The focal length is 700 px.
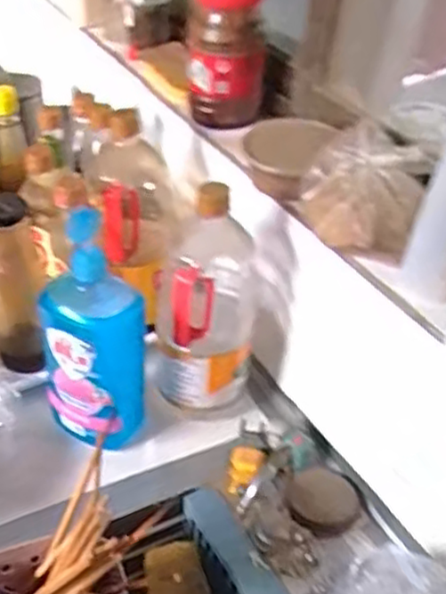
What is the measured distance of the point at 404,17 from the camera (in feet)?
2.87

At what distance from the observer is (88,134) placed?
988 mm

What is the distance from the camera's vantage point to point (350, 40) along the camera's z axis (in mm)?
844

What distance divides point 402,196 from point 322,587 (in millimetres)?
370

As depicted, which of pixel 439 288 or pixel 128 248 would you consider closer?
pixel 439 288

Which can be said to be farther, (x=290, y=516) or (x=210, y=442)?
(x=210, y=442)

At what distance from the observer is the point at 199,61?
87.5cm

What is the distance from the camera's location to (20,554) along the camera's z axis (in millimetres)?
647

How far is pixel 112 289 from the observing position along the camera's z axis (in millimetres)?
724

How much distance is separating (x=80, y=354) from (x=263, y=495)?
24.0cm

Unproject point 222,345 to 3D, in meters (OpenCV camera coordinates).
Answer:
(-0.003, 0.056, 0.793)

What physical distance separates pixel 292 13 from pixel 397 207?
2.092 ft

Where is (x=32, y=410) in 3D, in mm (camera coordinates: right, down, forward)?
(-238, 141, 837)

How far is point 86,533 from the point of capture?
64.7 centimetres

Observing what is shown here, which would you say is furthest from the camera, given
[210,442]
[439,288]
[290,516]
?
[210,442]

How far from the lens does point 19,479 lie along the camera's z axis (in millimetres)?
766

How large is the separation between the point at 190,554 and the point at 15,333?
376 mm

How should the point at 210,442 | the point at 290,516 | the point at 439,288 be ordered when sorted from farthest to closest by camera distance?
the point at 210,442 → the point at 290,516 → the point at 439,288

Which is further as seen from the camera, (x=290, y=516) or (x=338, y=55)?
(x=338, y=55)

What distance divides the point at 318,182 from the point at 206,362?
0.734 ft

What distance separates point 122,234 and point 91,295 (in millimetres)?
188

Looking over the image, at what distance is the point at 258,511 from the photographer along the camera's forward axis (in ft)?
2.37

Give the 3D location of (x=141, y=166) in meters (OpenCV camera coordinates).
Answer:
(-0.100, -0.153, 0.853)
